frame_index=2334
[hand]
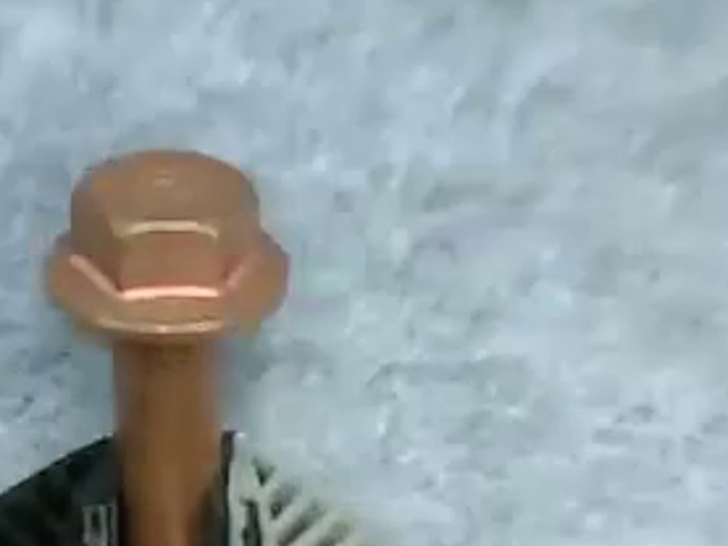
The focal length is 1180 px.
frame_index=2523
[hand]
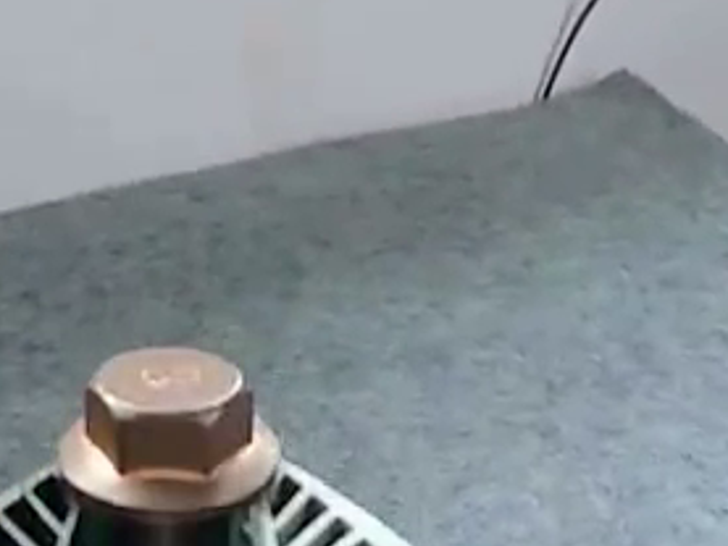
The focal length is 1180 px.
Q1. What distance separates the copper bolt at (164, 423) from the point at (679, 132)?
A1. roughly 784 millimeters

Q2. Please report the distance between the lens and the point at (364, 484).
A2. 469 millimeters from the camera.

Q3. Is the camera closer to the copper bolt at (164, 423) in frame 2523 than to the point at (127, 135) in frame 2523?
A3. Yes.

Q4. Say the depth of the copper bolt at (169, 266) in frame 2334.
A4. About 93 millimeters from the camera.

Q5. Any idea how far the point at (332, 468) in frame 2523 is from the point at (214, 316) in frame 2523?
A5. That's roughly 117 millimeters.

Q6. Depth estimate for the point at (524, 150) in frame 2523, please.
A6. About 786 millimeters from the camera.

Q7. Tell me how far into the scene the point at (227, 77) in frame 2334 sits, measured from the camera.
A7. Its depth is about 105 millimeters.

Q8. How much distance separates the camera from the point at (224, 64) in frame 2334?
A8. The point at (224, 64) in frame 2334 sits about 104 millimeters away.

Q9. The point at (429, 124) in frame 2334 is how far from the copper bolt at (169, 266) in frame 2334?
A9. The distance is about 30 millimeters.

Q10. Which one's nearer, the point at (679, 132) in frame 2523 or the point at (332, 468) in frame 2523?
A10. The point at (332, 468) in frame 2523 is closer.

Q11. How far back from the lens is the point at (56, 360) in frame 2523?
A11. I'd say 512 millimeters.

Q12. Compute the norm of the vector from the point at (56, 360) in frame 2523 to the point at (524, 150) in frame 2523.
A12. Estimated: 381 millimeters.

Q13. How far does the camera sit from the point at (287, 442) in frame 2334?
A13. 123 millimeters, roughly.

